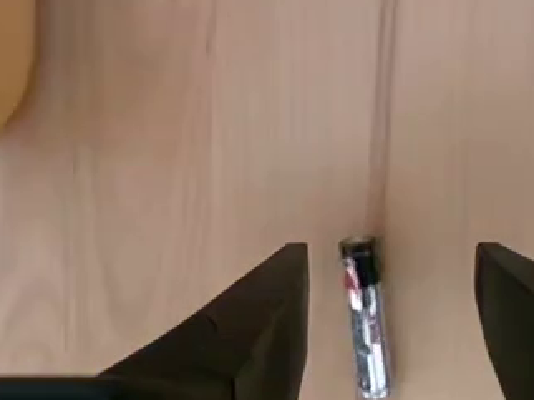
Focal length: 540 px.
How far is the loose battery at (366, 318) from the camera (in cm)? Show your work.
True size ≈ 4.6 cm
Edges: (358, 240), (375, 398)
Apparent size = √((375 − 358)² + (398 − 240)²) = 159 px
Depth = focal length × true size / apparent size = 540 × 4.6 / 159 = 15.6 cm
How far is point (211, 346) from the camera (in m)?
0.07
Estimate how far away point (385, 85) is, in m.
0.14
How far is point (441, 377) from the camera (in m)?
0.15
